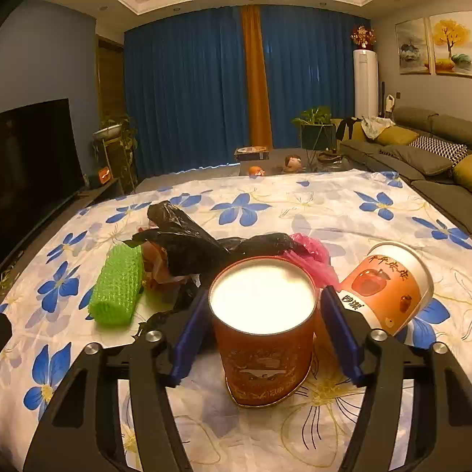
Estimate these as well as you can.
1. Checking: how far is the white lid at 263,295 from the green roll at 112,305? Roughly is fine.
approximately 149 millimetres
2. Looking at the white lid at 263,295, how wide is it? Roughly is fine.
approximately 48 millimetres
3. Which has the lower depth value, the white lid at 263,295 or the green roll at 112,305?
the white lid
